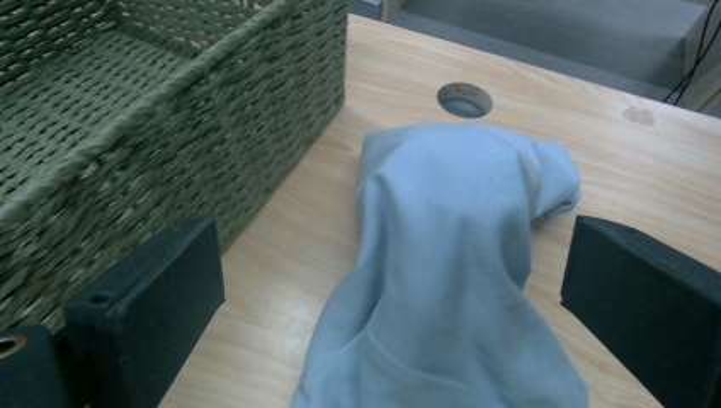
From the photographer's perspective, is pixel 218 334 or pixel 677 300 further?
pixel 218 334

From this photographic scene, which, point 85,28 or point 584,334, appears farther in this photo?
point 85,28

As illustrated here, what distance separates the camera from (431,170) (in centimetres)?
16.2

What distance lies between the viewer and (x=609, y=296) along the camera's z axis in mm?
77

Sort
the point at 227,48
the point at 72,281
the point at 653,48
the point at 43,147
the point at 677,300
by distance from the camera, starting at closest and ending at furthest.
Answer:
the point at 677,300 → the point at 72,281 → the point at 227,48 → the point at 43,147 → the point at 653,48

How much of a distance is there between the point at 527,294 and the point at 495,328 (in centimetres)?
8.5

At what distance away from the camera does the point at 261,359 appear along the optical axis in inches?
7.79

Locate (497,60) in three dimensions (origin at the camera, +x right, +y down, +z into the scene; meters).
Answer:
(0.137, -0.143, 0.367)

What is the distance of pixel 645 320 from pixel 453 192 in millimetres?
89

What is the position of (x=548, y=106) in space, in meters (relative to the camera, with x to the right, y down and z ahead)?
(0.168, -0.087, 0.328)

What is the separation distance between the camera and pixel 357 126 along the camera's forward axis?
30.5 centimetres

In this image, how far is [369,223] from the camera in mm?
166

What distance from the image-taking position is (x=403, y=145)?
0.581 feet

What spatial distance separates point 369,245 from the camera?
0.544ft

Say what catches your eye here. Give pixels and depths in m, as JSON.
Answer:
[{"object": "cloth", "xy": [451, 255], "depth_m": 0.147}]

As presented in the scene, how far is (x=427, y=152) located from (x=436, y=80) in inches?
7.94

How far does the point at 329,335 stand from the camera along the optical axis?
0.174 meters

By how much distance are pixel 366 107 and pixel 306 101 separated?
3.18 inches
